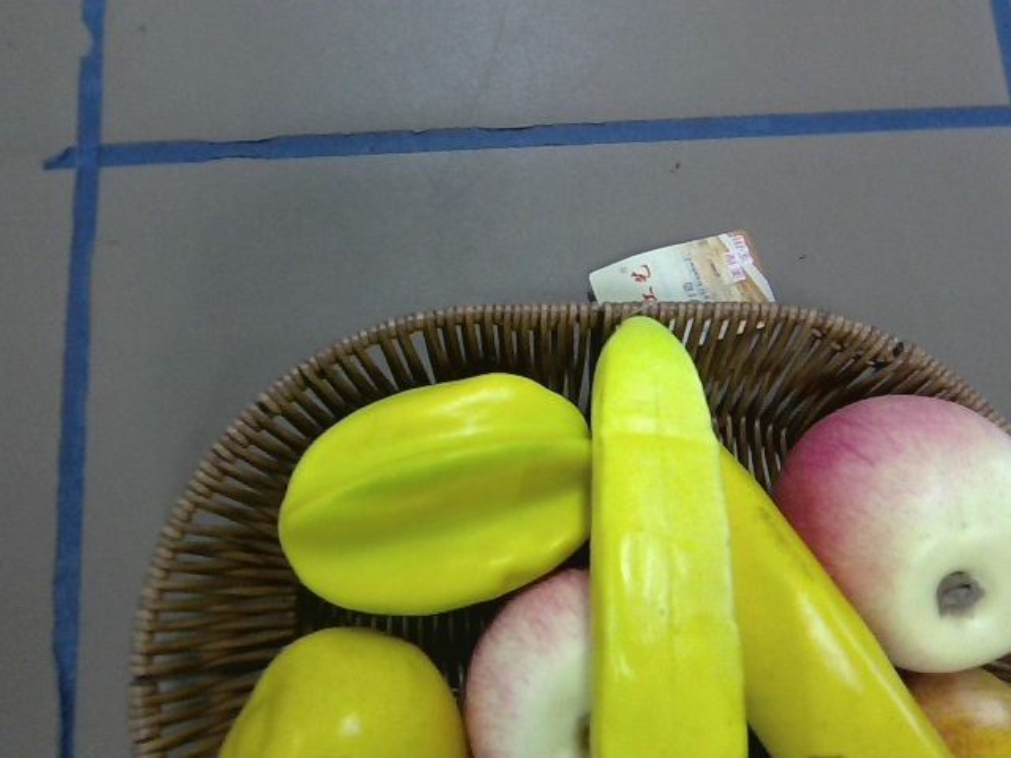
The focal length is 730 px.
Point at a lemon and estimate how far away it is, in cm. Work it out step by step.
Location: (345, 694)
Endpoints: (253, 692), (451, 692)
Size in the image = 451 - 253 = 198 px
Physical size ≈ 5.9 cm
Depth = focal length · physical size / size in the image = 730 · 5.9 / 198 = 21.8 cm
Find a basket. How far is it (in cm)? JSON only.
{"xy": [223, 599], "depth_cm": 24.6}
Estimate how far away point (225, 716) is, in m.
0.241
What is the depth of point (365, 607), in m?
0.219
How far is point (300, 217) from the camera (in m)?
0.298
